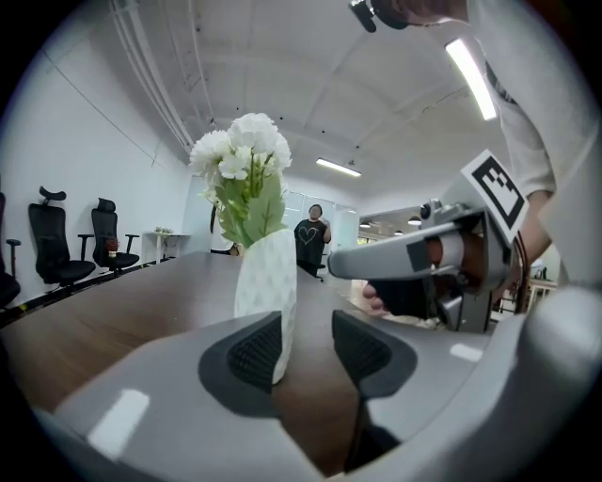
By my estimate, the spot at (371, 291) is 5.5 inches from the camera.
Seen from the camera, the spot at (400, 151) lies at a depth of 119.5 inches.
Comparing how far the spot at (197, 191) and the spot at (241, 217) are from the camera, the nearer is the spot at (241, 217).
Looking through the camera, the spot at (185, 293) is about 13.2 inches away.
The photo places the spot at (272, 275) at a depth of 5.0 inches.
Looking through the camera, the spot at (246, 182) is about 5.0 inches away.
